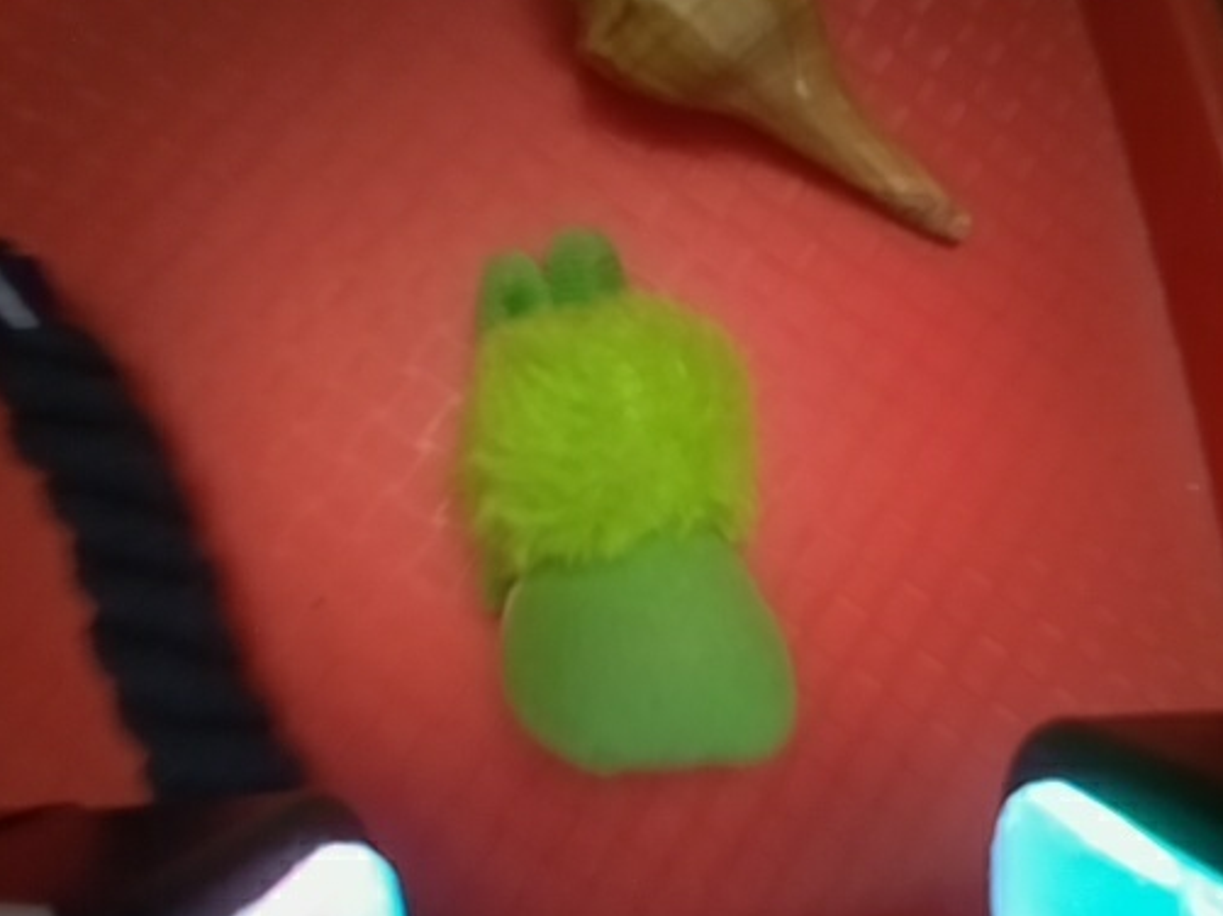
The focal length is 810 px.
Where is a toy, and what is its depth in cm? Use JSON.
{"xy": [610, 405], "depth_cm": 9.2}
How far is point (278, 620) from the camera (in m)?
0.115
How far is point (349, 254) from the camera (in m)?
0.121
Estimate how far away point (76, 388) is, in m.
0.099
